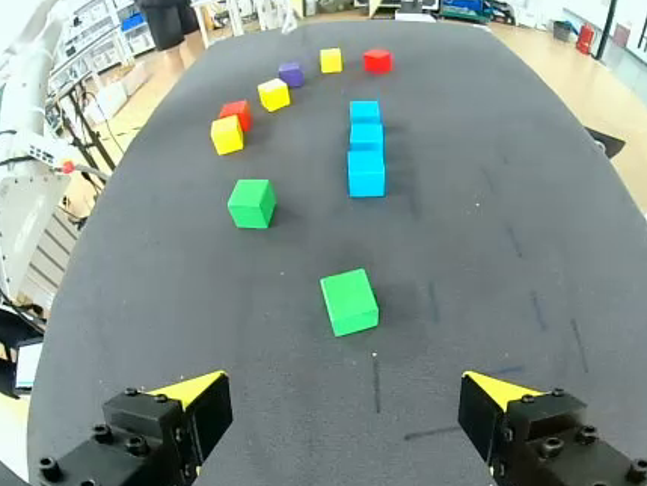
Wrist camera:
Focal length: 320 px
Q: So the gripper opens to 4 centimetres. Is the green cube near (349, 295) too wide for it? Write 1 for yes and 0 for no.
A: 0
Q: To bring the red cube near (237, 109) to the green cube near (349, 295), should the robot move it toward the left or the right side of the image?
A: Right
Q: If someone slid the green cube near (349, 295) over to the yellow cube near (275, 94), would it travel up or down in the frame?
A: Up
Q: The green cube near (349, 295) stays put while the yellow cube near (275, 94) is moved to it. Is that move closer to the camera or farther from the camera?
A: Closer
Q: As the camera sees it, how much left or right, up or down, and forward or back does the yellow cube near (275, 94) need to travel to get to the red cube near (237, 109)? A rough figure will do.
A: Left: 4 centimetres, then down: 3 centimetres, then back: 3 centimetres
